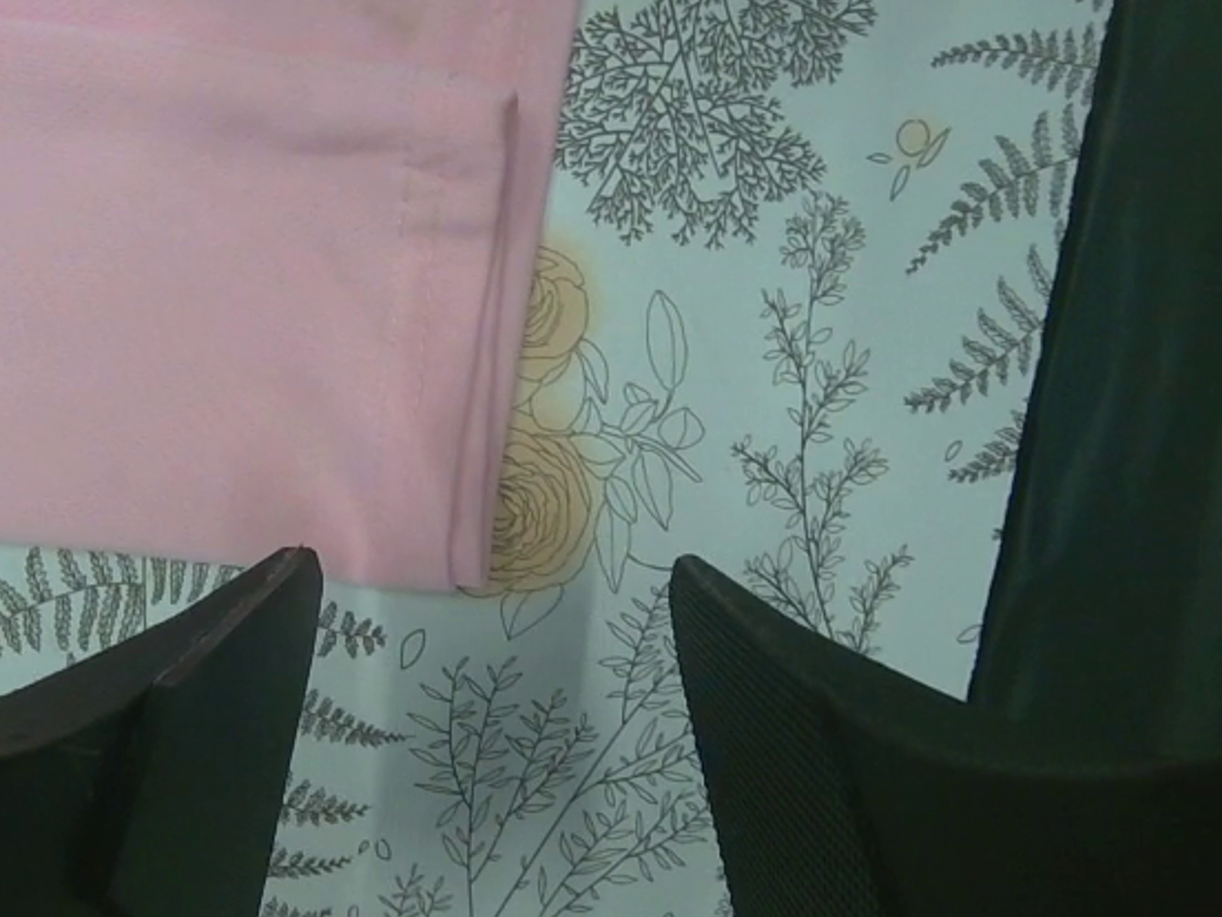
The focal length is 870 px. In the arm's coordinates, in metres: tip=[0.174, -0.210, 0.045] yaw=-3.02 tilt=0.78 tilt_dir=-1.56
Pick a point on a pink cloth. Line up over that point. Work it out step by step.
Pink cloth: at (175, 202)
Where the gripper would land: (472, 535)
Error right in the image ~ -0.058 m
Error up in the image ~ 0.067 m
Image right, in the arm's axes = (cos(yaw), sin(yaw)) = (cos(-3.02), sin(-3.02)) = (-0.993, -0.121)
Image up, in the arm's axes = (-sin(yaw), cos(yaw)) = (0.121, -0.993)
Move = error right * image right + error up * image up = -0.058 * (-0.993, -0.121) + 0.067 * (0.121, -0.993) = (0.066, -0.060) m
Target = tip + move = (0.174, -0.210) + (0.066, -0.060) = (0.240, -0.270) m
Length of the move = sqrt(0.066**2 + (-0.060)**2) = 0.089 m
Lined up before moving (within 0.02 m)? 0.089 >= 0.02, so no
